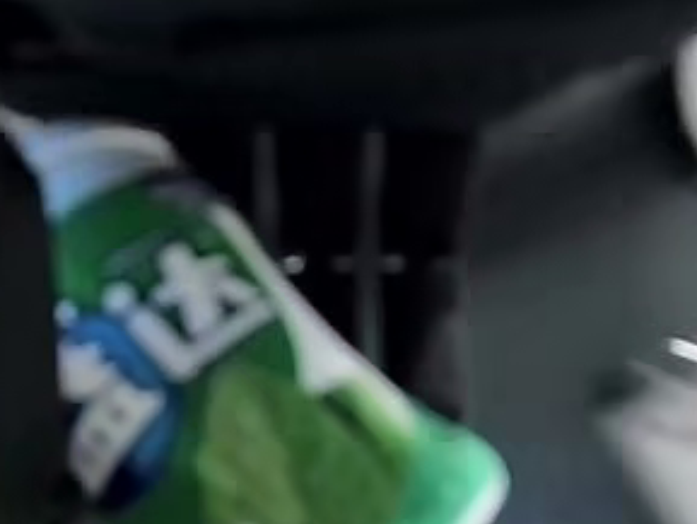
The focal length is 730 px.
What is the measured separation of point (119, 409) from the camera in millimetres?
86

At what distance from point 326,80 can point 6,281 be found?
35mm

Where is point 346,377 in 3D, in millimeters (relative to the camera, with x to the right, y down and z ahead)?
(-1, 15, 90)

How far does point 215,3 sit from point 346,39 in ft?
0.04

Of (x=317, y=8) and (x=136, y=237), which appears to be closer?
(x=317, y=8)

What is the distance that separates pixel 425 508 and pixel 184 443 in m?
0.03

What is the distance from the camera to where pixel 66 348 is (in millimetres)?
86

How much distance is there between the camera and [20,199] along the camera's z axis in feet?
0.21

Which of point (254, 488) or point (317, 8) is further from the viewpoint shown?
point (254, 488)

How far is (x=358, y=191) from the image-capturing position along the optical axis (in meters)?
0.17

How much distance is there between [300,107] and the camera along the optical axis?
7.5cm

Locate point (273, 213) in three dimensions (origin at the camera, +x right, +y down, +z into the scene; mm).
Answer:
(-17, -11, 163)

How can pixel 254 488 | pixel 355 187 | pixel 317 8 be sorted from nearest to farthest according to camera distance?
pixel 317 8 → pixel 254 488 → pixel 355 187

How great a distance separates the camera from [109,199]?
0.10 m

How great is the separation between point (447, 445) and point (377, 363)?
96 mm

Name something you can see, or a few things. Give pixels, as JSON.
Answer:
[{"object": "green pack", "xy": [264, 515]}]

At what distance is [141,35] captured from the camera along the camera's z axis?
0.197 ft

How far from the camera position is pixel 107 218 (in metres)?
0.09
